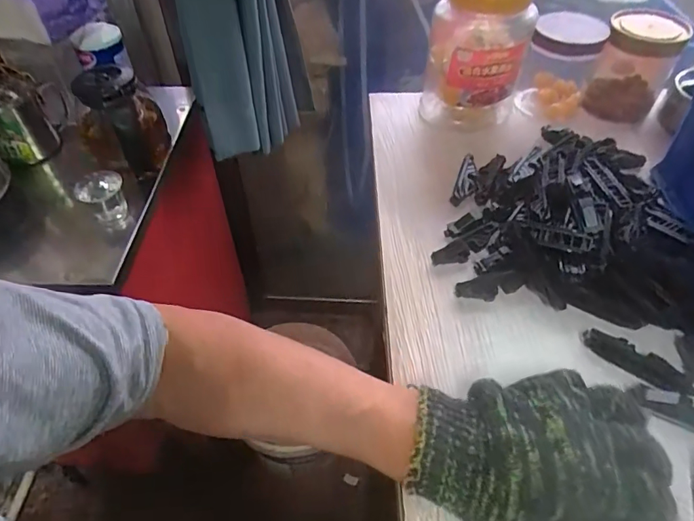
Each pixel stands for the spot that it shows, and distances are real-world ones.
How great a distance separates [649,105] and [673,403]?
42.5 cm

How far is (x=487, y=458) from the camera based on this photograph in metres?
0.291

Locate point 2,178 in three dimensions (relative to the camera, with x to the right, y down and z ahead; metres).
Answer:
(-0.396, -0.095, 0.546)

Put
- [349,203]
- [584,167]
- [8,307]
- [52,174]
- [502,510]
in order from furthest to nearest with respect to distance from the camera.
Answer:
1. [349,203]
2. [52,174]
3. [584,167]
4. [502,510]
5. [8,307]

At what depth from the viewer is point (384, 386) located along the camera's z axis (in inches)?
13.69

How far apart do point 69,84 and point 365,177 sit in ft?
3.065

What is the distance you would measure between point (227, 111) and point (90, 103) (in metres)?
0.384

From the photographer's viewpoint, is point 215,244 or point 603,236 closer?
point 603,236

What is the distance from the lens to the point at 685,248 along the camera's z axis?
0.425m

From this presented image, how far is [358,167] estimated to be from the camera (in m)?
1.386

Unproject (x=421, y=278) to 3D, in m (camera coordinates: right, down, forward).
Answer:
(0.070, 0.017, 0.457)

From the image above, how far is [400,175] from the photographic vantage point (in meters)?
0.585

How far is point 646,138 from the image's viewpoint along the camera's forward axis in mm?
608

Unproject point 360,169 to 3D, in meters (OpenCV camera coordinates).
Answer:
(0.037, -0.261, 1.391)

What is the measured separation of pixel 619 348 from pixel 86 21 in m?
0.689

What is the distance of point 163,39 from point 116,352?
663mm

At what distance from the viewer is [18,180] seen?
2.000 feet

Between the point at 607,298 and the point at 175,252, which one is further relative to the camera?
the point at 175,252

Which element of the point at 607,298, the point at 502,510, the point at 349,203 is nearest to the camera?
the point at 502,510

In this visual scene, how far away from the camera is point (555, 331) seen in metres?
0.416

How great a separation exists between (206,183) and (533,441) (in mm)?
874

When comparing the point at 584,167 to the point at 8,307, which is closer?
the point at 8,307

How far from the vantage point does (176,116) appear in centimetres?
82.2
